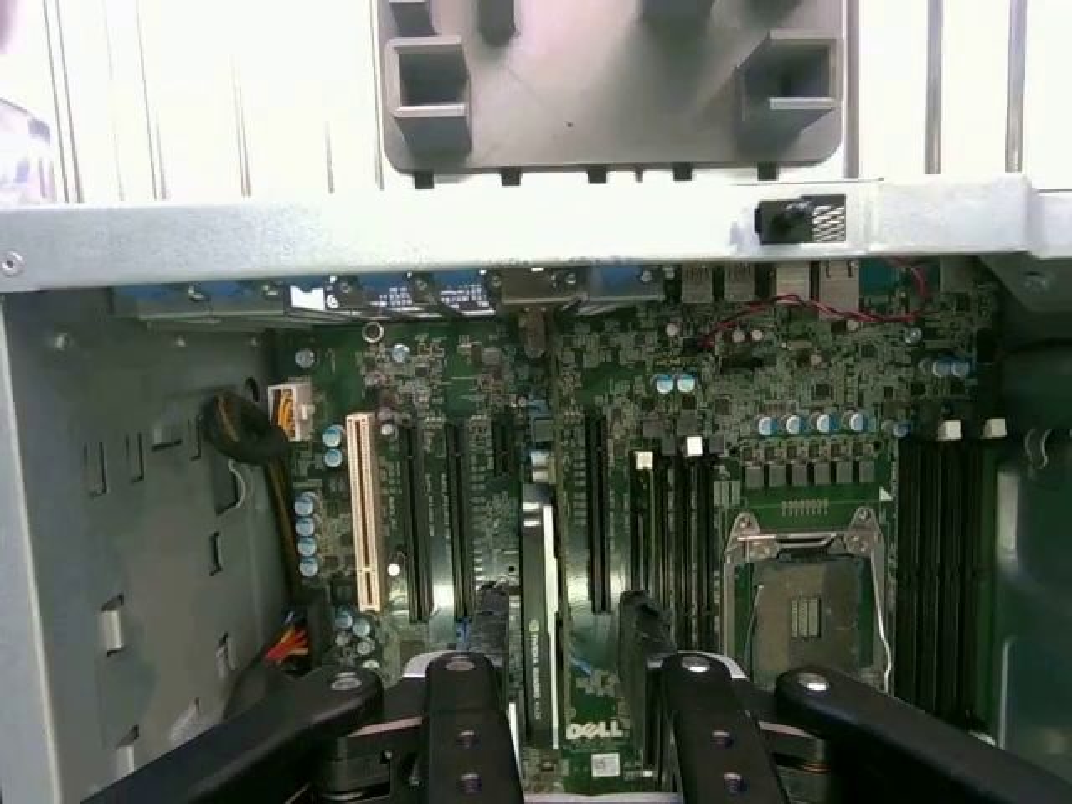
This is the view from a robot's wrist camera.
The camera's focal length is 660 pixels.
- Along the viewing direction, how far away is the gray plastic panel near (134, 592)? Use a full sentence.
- Measured from the camera, the gray plastic panel near (134, 592) is 7.4 inches away.
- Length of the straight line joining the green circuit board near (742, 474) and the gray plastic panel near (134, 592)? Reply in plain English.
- Straight-line distance, the green circuit board near (742, 474) to the gray plastic panel near (134, 592): 9.3 inches.
